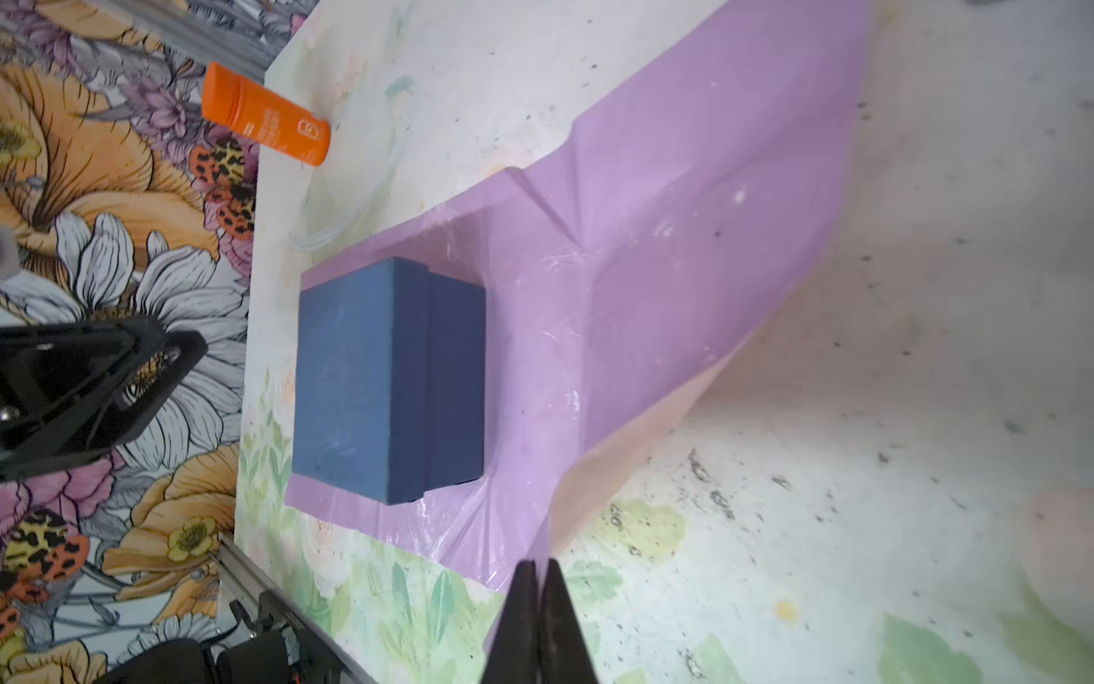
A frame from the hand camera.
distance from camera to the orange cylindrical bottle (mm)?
The orange cylindrical bottle sits about 387 millimeters away.
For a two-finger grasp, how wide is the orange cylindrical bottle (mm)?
The orange cylindrical bottle: about 52 millimeters.
